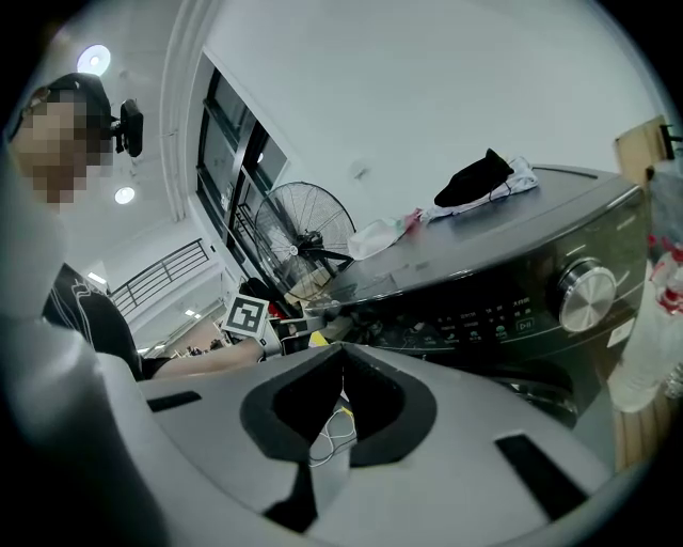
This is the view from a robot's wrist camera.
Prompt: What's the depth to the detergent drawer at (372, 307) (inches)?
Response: 8.6 inches.

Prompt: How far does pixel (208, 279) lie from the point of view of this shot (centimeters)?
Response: 411.2 centimeters.

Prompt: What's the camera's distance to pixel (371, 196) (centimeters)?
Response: 91.9 centimeters.

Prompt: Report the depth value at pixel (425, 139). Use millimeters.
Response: 602 millimeters.

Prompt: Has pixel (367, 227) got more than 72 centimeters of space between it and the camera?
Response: No.

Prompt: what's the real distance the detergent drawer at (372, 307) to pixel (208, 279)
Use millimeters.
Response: 5725 millimeters.

